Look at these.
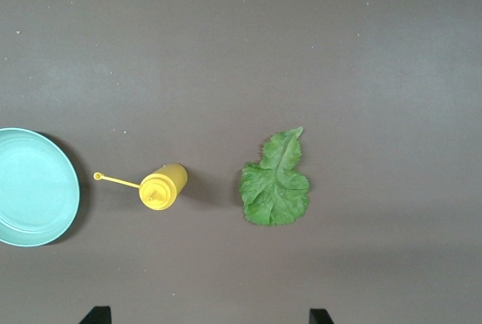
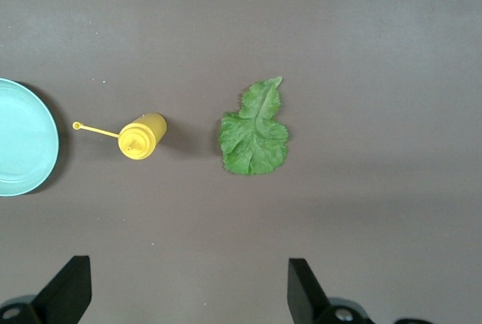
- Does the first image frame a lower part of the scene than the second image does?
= no
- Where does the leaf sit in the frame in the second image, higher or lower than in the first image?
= higher
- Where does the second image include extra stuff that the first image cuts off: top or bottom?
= bottom
